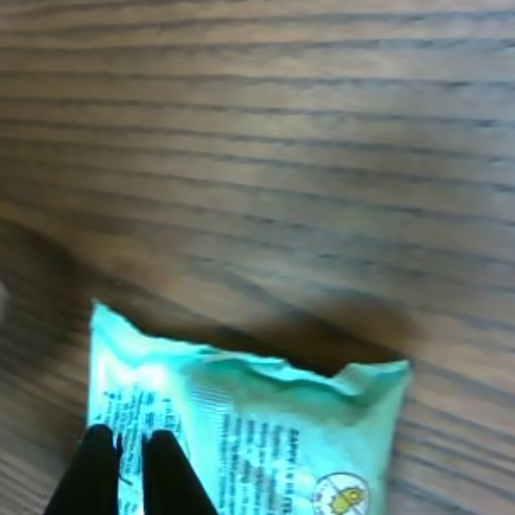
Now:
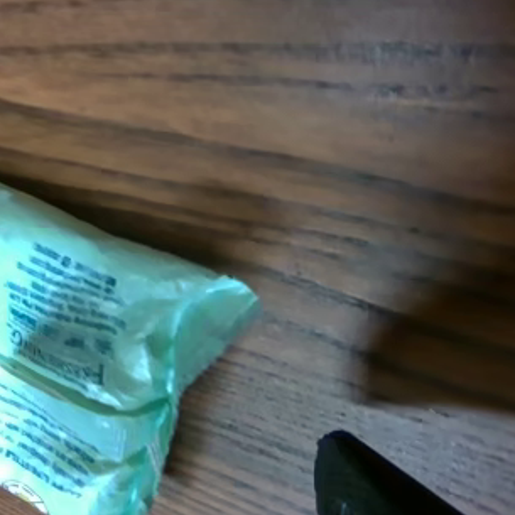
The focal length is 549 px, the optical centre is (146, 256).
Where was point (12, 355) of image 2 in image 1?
out of view
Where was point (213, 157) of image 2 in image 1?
out of view
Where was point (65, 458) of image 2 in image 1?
out of view
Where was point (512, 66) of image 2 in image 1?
out of view
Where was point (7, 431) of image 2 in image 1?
out of view
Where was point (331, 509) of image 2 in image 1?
on the gripper
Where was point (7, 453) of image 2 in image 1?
out of view
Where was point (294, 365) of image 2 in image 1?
out of view
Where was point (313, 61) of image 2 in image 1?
out of view
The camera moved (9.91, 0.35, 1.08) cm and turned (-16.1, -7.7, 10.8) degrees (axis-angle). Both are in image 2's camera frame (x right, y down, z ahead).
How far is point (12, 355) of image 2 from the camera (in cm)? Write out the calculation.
Match in image 1: out of view, so can't triangulate
Estimated depth ≈ 11.4 cm
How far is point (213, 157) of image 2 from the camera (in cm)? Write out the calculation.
Match in image 1: out of view, so can't triangulate
Estimated depth ≈ 9.8 cm
